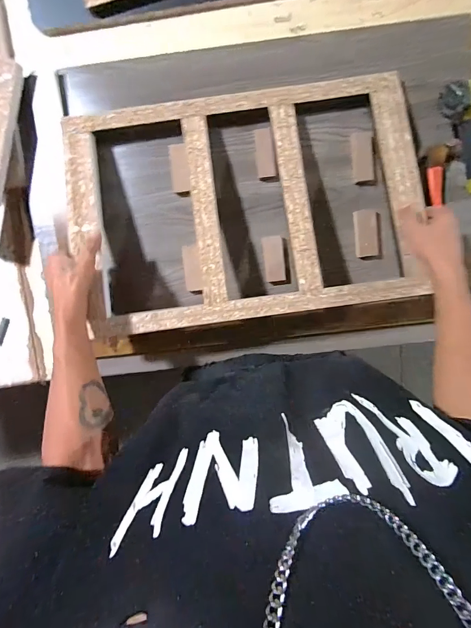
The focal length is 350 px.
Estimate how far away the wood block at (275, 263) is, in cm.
64.3
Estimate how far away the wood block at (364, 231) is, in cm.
63.6
